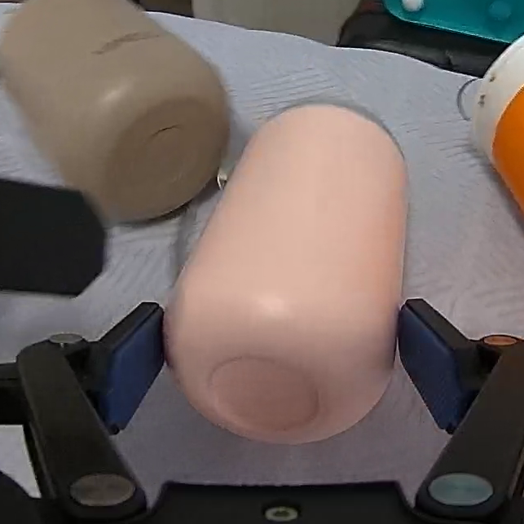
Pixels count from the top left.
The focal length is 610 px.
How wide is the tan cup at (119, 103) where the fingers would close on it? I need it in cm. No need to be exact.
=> ~7 cm
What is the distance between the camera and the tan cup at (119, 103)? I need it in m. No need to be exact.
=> ~0.21 m
